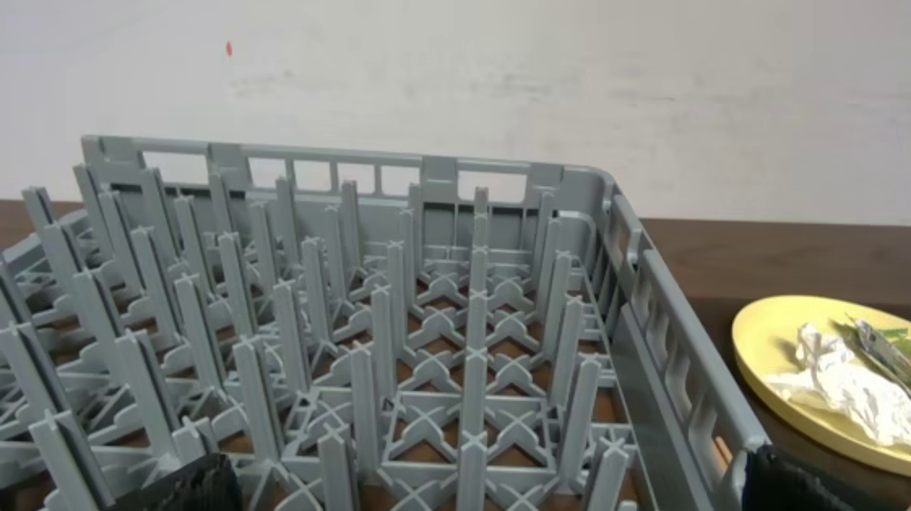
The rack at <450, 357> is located 0.261 m from the end effector's fingertips.
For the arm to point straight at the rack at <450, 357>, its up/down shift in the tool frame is 0.123 m down.
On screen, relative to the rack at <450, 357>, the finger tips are lower.
